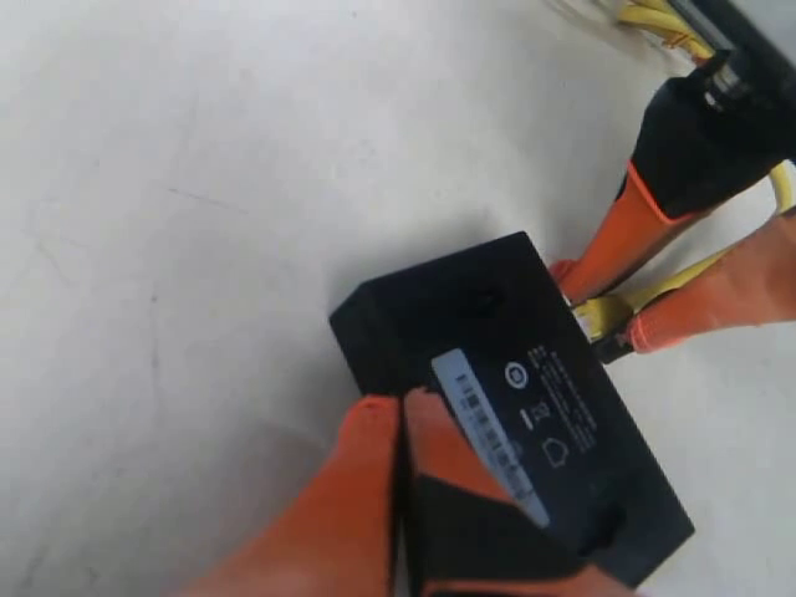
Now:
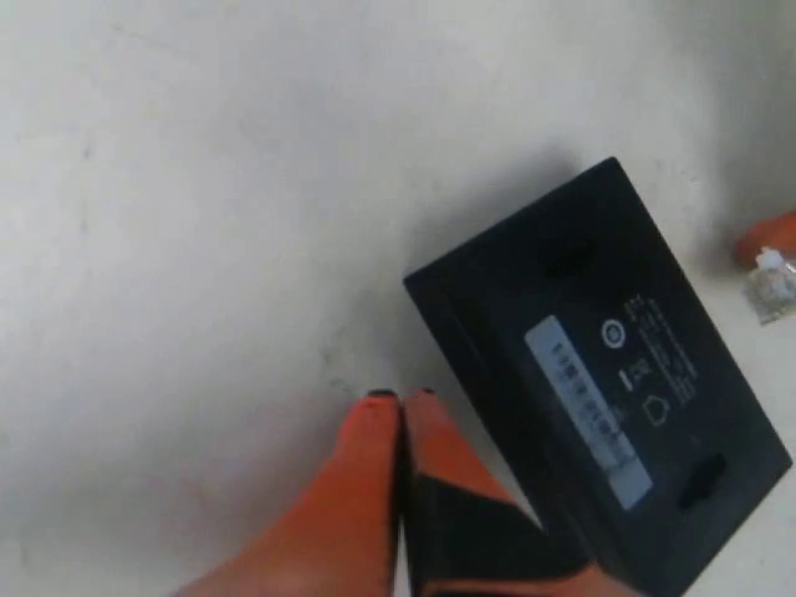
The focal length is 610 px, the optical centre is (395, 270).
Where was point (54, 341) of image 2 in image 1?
[135, 473]
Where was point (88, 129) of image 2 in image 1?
[157, 275]
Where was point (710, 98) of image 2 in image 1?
hidden
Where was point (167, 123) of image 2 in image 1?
[223, 265]
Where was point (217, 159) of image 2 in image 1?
[267, 294]
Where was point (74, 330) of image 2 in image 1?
[152, 461]
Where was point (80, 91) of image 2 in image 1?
[148, 242]
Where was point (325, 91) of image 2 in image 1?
[351, 229]
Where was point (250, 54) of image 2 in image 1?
[287, 202]
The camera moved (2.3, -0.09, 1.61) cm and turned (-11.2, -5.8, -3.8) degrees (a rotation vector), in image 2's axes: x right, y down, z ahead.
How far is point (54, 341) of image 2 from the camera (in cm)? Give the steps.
In image 1: (135, 473)
Lens distortion: small
With the camera's turn undone = (135, 473) rotated by (11.2, 5.8, 3.8) degrees = (206, 328)
Parallax in x = 206 - 54 = 152 px
Pixels from centre = 206 - 395 = -189 px
Depth = (focal length · move right - pixels from centre · move ahead) / parallax = (610 · 2.3 - (-189) · 1.61) / 152 = (1403 - (-304.29)) / 152 = 1707.29 / 152 = 11.2 cm
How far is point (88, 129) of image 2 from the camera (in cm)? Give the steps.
In image 1: (157, 275)
Lens distortion: small
With the camera's turn undone = (157, 275) rotated by (11.2, 5.8, 3.8) degrees = (226, 143)
Parallax in x = 226 - 88 = 138 px
Pixels from centre = 226 - 395 = -169 px
Depth = (focal length · move right - pixels from centre · move ahead) / parallax = (610 · 2.3 - (-169) · 1.61) / 138 = (1403 - (-272.09)) / 138 = 1675.09 / 138 = 12.1 cm
